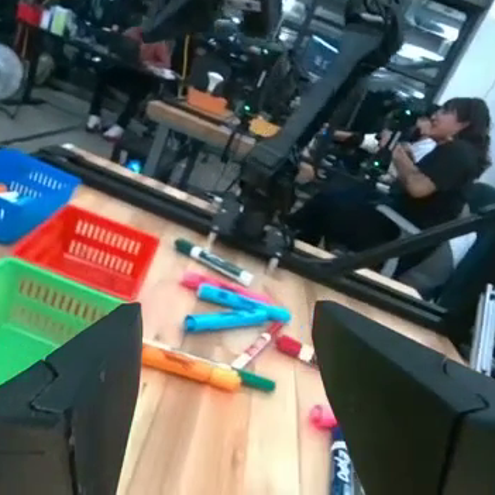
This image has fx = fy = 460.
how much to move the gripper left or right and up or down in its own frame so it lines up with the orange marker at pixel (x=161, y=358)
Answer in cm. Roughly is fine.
left by 4 cm / down by 17 cm

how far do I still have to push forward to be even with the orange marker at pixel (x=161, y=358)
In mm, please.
around 246 mm

